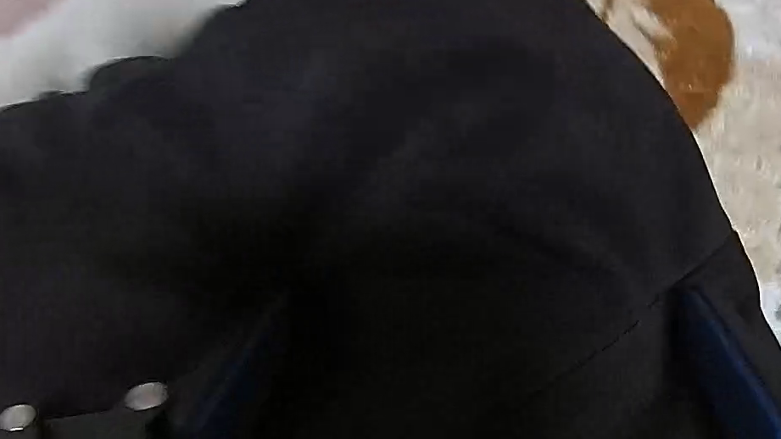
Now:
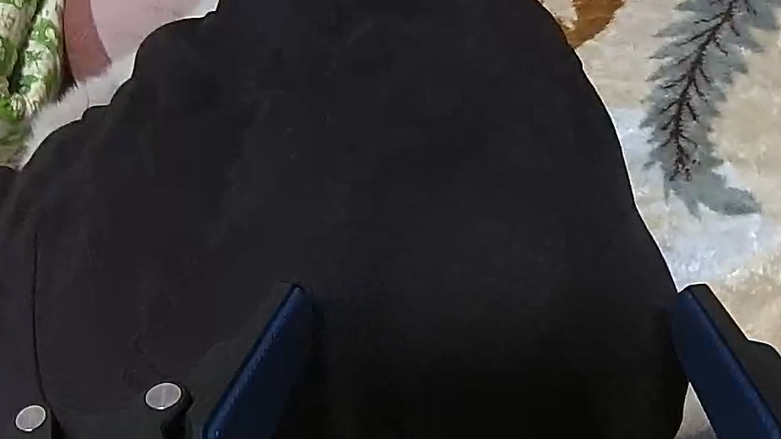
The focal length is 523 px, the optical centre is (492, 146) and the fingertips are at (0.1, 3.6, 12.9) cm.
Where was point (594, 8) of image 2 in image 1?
[687, 71]
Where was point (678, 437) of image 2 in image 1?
out of view
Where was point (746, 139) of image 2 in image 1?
out of view
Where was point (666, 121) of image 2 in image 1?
out of view
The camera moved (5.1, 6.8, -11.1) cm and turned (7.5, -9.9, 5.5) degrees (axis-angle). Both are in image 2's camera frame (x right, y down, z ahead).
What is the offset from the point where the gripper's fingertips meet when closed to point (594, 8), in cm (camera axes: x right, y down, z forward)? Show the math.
Same point in image 1: (687, 71)
Lens distortion: small
Without the rotation = (687, 71) rotated by (-7.5, 9.9, -5.5) degrees = (789, 113)
Disparity in x = 789 - 594 = 195 px
Pixels from centre = 789 - 492 = 297 px
Depth = (focal length × move right - pixels from centre × move ahead) / disparity = (523 × 5.1 - 297 × (-11.1)) / 195 = (2667.3 - (-3296.7)) / 195 = 5964 / 195 = 30.6 cm
Right of the camera ≈ 6.2 cm
Down from the camera ≈ -8.4 cm
Offset = (right, down, depth) - fingertips = (6.2, -8.4, 30.6) - (0.1, 3.6, 12.9) = (6.1, -12.0, 17.7) cm
Would the fingertips close on that exact spot? no
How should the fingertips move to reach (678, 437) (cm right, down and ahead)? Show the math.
Same point in image 1: out of view, so can't triangulate
Estimated depth ≈ 13.7 cm
Right of the camera ≈ 5.8 cm
Down from the camera ≈ 9.1 cm
Offset = (right, down, depth) - fingertips = (5.8, 9.1, 13.7) - (0.1, 3.6, 12.9) = (5.7, 5.5, 0.8) cm
Would the fingertips close on that exact spot? no
